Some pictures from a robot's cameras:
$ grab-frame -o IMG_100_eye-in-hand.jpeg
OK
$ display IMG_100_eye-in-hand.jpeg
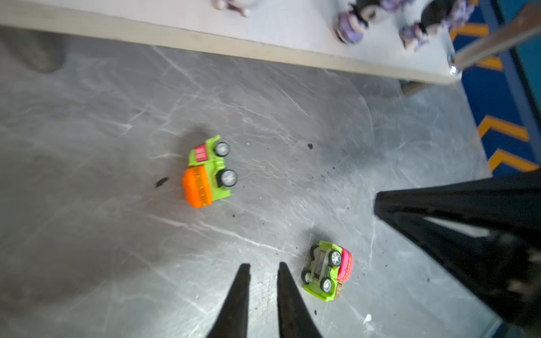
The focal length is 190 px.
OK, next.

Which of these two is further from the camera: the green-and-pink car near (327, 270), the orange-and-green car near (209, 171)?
The green-and-pink car.
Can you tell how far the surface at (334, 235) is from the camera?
0.215 metres.
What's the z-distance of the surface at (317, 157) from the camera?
0.226 metres.
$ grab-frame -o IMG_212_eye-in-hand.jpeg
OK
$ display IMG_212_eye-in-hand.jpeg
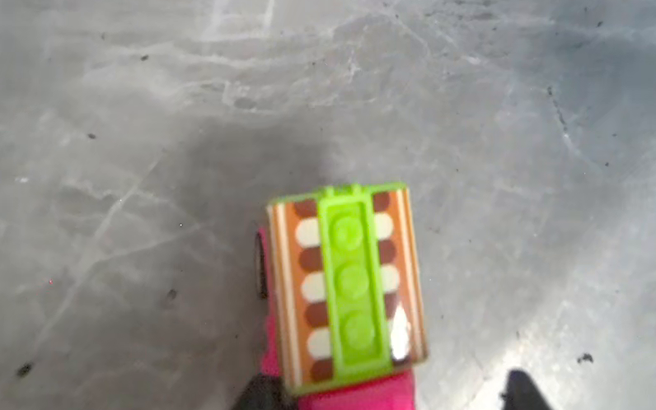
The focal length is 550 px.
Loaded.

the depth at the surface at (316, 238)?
0.095 metres.
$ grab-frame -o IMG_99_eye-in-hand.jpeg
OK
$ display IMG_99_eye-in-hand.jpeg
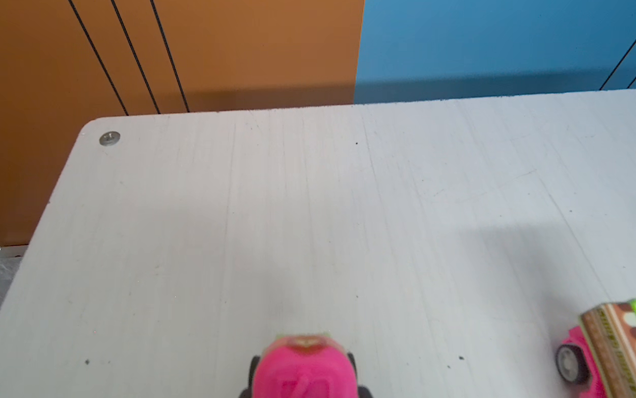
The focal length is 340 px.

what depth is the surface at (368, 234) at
0.167 metres.
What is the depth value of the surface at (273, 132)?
0.209 metres.
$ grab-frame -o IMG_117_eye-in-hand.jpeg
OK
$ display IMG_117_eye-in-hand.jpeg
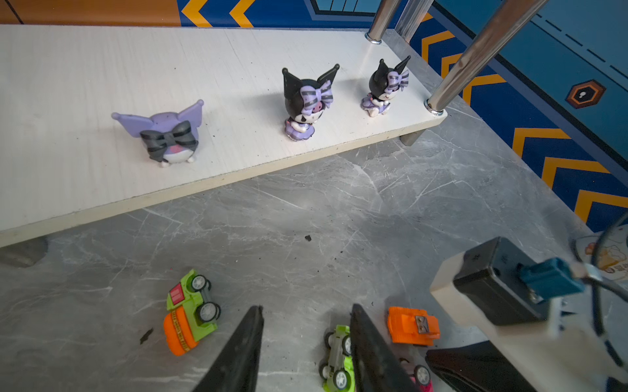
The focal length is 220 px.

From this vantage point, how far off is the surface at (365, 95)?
0.291 metres.
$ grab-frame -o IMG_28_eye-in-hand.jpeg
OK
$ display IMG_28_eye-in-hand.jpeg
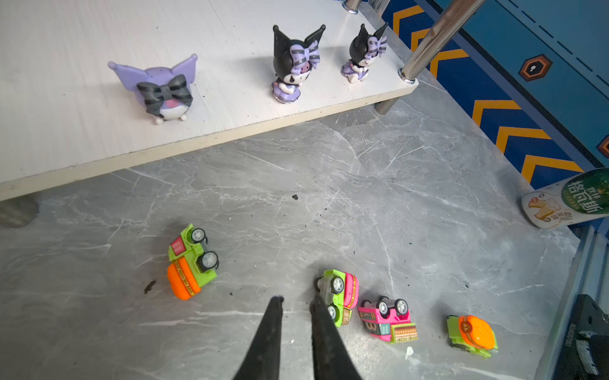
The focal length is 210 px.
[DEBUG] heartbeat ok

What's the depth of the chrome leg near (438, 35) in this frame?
0.280 metres.
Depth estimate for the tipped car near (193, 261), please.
0.173 metres.
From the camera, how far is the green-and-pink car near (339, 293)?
0.197 metres.
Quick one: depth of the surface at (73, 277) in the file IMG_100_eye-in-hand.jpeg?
0.123 metres.
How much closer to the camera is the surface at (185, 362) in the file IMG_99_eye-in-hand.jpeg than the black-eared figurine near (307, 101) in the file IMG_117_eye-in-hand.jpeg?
0.043 metres.
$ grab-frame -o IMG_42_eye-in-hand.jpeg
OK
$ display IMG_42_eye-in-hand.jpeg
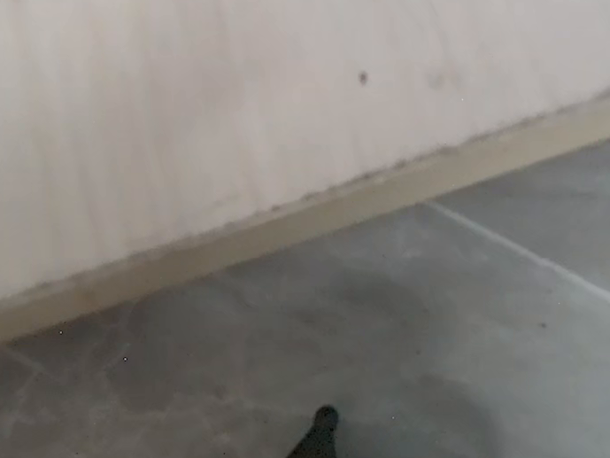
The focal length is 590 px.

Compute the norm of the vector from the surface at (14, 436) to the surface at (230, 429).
0.045 metres.
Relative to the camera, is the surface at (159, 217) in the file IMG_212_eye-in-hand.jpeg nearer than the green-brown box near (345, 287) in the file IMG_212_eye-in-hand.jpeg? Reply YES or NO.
NO.
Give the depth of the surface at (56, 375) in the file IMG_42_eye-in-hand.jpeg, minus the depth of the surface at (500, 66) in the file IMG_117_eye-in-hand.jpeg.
-0.372 metres.
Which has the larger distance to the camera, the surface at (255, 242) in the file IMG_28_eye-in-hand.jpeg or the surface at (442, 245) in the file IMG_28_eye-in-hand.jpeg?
The surface at (442, 245) in the file IMG_28_eye-in-hand.jpeg.
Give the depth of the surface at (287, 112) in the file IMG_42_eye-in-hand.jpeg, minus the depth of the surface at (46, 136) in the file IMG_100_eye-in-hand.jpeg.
-0.070 metres.
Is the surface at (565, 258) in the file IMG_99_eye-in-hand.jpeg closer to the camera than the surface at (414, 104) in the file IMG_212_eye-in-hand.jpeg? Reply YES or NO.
NO.
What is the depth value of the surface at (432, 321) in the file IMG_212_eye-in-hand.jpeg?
0.136 metres.
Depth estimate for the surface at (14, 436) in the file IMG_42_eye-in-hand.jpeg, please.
0.128 metres.
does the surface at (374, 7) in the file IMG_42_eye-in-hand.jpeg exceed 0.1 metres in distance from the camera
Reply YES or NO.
NO.
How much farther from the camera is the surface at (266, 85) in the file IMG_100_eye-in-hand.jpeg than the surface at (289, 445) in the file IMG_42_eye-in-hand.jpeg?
0.094 metres.
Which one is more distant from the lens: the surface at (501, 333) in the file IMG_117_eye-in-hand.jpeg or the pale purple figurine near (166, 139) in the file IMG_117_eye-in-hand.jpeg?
The pale purple figurine near (166, 139) in the file IMG_117_eye-in-hand.jpeg.
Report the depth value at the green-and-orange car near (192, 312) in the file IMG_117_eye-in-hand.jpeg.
0.166 metres.
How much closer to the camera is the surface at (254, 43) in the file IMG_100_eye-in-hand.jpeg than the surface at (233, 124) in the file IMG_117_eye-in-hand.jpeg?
0.074 metres.
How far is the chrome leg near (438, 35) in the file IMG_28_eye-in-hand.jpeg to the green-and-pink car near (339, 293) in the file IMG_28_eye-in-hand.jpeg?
0.324 metres.
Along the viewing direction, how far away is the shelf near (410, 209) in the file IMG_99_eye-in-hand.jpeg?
0.177 metres.
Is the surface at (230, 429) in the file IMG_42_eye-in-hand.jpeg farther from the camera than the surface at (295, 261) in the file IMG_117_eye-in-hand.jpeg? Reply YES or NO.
NO.
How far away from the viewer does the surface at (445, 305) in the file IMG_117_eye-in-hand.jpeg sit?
0.135 metres.
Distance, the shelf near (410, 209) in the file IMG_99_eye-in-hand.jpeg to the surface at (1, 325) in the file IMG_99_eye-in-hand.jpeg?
0.190 metres.
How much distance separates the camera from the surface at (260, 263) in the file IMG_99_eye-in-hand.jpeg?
0.157 metres.
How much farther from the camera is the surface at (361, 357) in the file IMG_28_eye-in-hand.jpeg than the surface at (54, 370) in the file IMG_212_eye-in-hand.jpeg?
0.085 metres.
